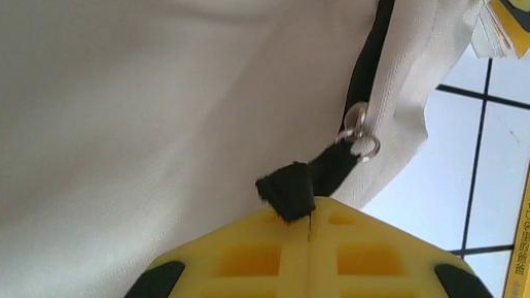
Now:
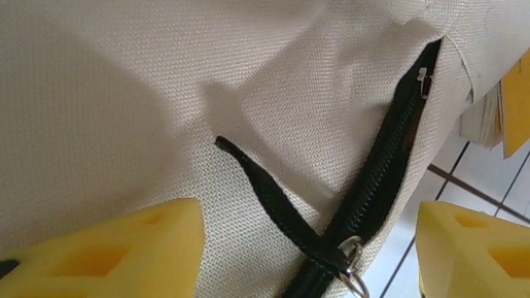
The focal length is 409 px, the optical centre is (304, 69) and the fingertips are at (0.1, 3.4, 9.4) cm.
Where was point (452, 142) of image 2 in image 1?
[472, 65]
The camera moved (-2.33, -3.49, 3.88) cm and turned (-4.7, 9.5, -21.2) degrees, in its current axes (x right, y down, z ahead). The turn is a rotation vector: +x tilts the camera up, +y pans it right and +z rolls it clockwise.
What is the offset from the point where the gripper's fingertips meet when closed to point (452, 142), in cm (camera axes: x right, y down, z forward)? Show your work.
Match in image 1: (472, 65)
Lens distortion: small
Corrected for the turn = (472, 65) rotated by (4.7, -9.5, 21.2) degrees = (395, 79)
Disparity in y = 79 - 142 = -63 px
Pixels from centre = 79 - 69 = 10 px
Depth = (focal length * move down - pixels from centre * move ahead) / disparity = (409 * (-3.49) - 10 * 3.88) / (-63) = (-1427.41 - 38.8) / (-63) = -1466.21 / (-63) = 23.3 cm
Right of the camera = (x - centre x) * depth / focal length = (452 - 304) * 23.3 / 409 = 8.4 cm
Down from the camera = (y - centre y) * depth / focal length = (142 - 69) * 23.3 / 409 = 4.2 cm
Offset = (right, down, depth) - fingertips = (8.4, 4.2, 23.3) - (0.1, 3.4, 9.4) = (8.3, 0.8, 13.9) cm
Would closing now pinch that exact spot? no
